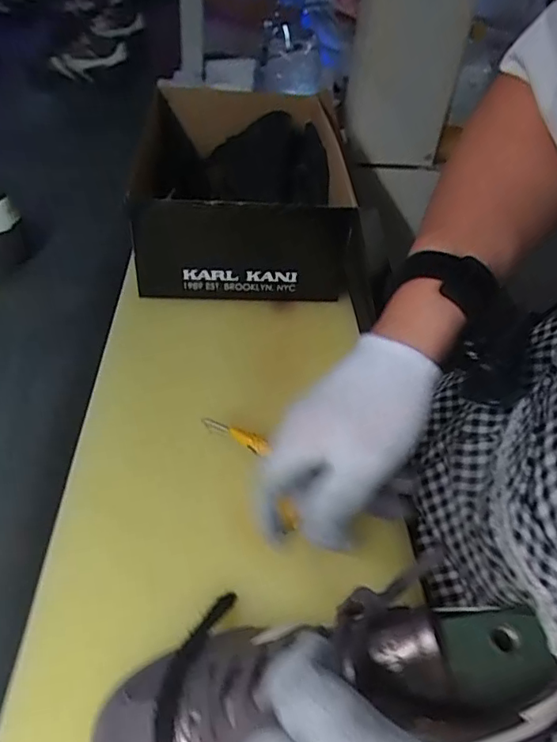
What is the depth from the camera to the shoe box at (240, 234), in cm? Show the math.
Edges: (127, 193), (353, 193)
True size parallel to the image plane ≈ 29.5 cm
Size in pixels = 353 - 127 = 226 px
Focal length ≈ 540 px
Distance from the camera = focal length * true size / size in pixels = 540 * 29.5 / 226 = 70.5 cm
